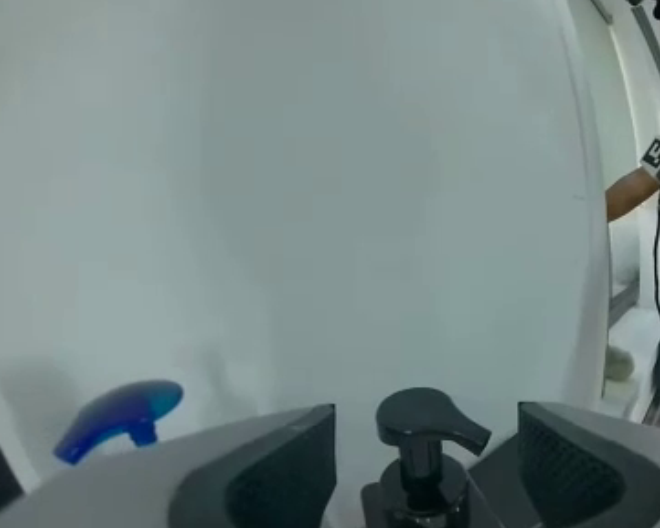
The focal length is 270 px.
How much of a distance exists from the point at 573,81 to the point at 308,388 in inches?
22.79

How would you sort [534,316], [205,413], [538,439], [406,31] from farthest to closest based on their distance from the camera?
[534,316] > [406,31] > [205,413] > [538,439]

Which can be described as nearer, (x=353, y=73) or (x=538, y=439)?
(x=538, y=439)

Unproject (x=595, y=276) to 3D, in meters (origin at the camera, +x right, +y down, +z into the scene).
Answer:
(0.418, 0.017, 0.306)

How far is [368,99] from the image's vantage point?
0.18 meters

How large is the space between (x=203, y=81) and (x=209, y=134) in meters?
0.03

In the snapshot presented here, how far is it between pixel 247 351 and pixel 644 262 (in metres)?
2.15

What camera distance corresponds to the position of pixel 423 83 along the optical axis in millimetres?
194

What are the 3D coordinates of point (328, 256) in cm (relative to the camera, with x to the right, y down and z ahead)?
(-0.1, -0.4, 17.0)

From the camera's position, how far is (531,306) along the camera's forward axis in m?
0.24

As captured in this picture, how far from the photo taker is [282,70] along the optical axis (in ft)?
0.52

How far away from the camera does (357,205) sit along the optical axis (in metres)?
0.18

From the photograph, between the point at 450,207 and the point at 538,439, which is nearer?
the point at 538,439

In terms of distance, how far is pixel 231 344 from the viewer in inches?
5.93

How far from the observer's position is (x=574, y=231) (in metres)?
0.28

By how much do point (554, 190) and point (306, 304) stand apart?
0.32 meters

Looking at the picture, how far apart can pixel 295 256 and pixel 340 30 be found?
0.531 ft

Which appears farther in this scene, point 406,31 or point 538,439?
point 406,31

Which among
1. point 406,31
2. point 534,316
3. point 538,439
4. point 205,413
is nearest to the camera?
point 538,439

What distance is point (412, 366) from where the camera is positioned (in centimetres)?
18.8

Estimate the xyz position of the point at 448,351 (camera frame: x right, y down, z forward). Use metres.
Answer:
(0.092, 0.072, 0.199)

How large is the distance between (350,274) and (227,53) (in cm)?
15.1

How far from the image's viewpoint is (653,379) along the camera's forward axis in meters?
0.60
